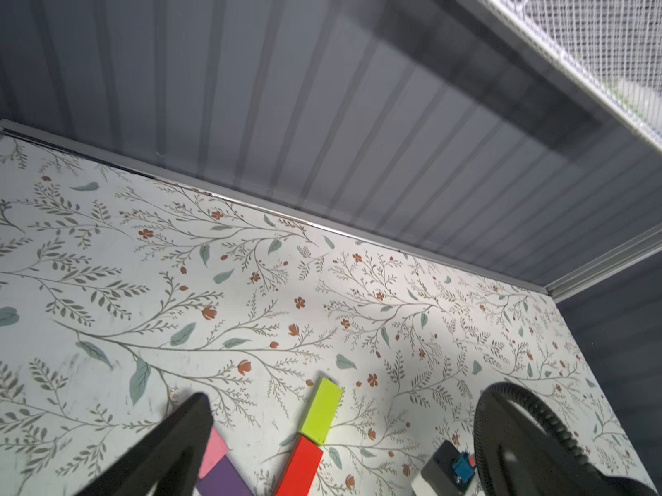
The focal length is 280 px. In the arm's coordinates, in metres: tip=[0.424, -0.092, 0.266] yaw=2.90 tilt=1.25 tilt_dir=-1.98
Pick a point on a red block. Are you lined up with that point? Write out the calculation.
Red block: at (306, 457)
Going straight down, the gripper lands at: (227, 473)
Gap right in the picture ≈ 0.075 m
Gap up in the picture ≈ 0.016 m
Picture right, in the arm's axes = (cos(yaw), sin(yaw)) = (cos(2.90), sin(2.90)) = (-0.971, 0.239)
Picture up, in the arm's axes = (-sin(yaw), cos(yaw)) = (-0.239, -0.971)
Move = gap right * picture right + gap up * picture up = 0.075 * (-0.971, 0.239) + 0.016 * (-0.239, -0.971) = (-0.077, 0.002) m
Goal = tip + move = (0.424, -0.092) + (-0.077, 0.002) = (0.347, -0.090) m
Distance to move = sqrt((-0.077)^2 + 0.002^2) = 0.077 m
Lined up (within 0.02 m)? 0.077 >= 0.02, so no
